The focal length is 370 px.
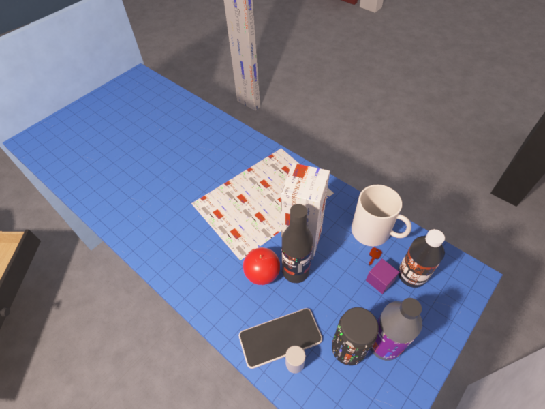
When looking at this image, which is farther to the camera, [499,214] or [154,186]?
[499,214]

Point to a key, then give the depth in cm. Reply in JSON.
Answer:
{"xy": [375, 255], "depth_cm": 83.6}

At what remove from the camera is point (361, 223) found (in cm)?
81.1

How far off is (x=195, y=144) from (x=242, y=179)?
19.7cm

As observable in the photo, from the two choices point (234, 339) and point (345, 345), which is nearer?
point (345, 345)

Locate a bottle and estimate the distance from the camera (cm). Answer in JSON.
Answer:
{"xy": [397, 328], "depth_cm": 59.5}

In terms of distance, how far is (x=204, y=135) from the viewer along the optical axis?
1.089 m

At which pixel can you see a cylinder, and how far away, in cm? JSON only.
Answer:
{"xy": [295, 359], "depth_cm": 65.8}

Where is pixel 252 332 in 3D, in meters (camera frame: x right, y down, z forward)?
(-0.040, 0.254, 0.739)

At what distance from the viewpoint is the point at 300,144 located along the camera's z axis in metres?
1.946

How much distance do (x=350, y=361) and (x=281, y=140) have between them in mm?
1442

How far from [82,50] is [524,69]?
2.424 m

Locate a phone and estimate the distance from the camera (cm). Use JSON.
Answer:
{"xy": [278, 337], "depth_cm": 73.1}

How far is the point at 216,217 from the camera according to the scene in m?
0.916

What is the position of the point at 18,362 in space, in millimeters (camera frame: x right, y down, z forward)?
(-918, 570, 1343)

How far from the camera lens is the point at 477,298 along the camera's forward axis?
773 mm

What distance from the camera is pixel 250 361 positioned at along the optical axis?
2.318 ft

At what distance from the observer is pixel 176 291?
0.804 m

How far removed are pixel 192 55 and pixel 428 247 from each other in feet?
7.308

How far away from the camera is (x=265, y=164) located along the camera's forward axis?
1013 millimetres

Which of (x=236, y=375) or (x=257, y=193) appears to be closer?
(x=257, y=193)
